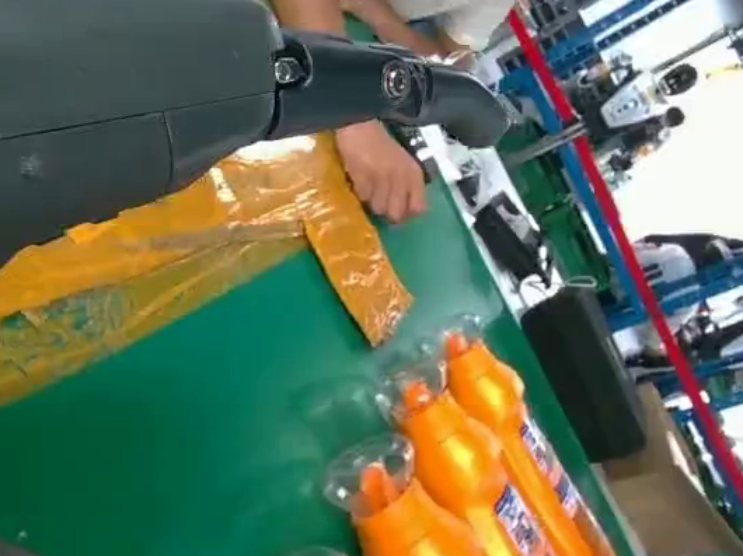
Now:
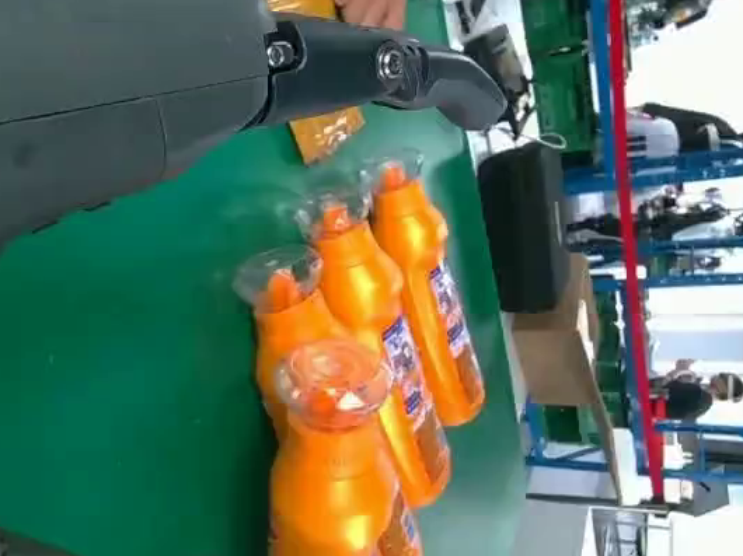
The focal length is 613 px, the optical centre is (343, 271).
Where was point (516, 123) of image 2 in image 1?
[544, 273]
